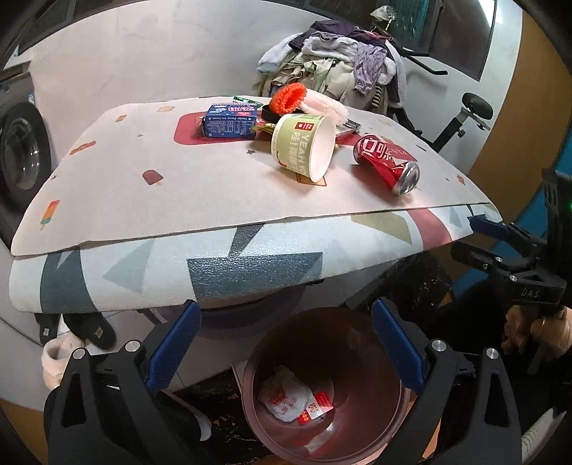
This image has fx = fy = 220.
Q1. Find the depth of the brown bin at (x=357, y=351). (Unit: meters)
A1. 0.372 m

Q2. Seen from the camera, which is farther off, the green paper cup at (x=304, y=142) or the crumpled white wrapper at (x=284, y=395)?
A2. The crumpled white wrapper

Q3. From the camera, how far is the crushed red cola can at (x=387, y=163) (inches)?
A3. 10.3 in

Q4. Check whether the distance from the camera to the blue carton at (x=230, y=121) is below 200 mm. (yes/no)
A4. No

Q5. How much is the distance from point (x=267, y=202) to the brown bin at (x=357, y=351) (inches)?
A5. 13.2 in

